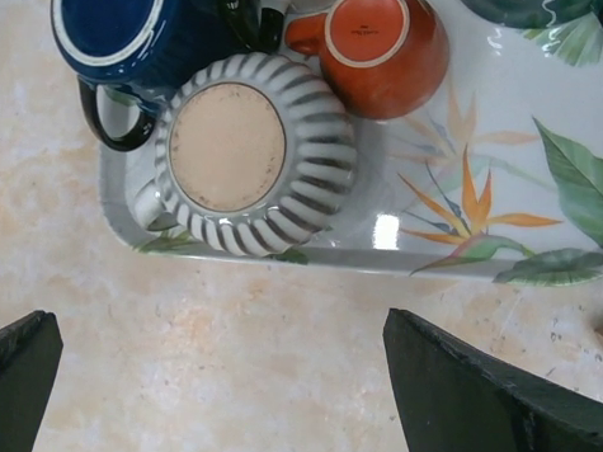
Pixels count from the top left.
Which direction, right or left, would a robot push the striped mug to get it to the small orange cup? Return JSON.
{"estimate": "right"}
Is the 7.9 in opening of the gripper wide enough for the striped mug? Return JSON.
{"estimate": true}
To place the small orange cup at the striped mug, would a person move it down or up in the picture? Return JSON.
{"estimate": "down"}
